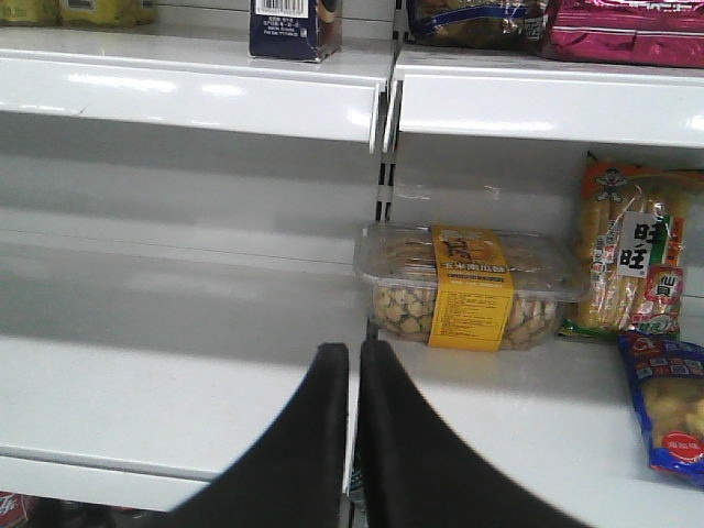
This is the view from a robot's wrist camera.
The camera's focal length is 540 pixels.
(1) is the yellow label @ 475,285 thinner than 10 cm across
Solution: Yep
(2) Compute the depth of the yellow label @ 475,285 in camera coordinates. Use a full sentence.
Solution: The yellow label @ 475,285 appears at a camera distance of 52.6 cm.
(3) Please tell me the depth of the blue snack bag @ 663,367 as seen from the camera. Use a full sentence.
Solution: In this image, the depth of the blue snack bag @ 663,367 is roughly 51.6 cm.
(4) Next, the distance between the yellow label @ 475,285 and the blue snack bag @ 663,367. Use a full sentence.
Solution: The straight-line distance between the yellow label @ 475,285 and the blue snack bag @ 663,367 is 18.9 cm.
